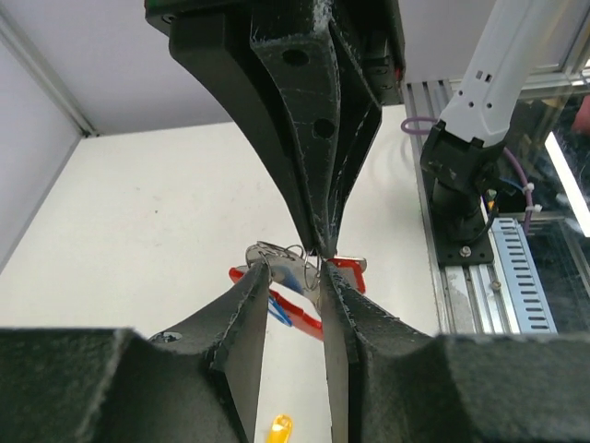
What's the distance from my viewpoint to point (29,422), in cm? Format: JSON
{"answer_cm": 2.9}
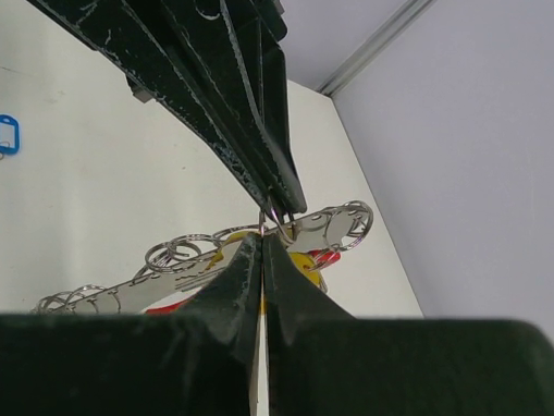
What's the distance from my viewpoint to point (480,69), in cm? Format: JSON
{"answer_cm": 73.6}
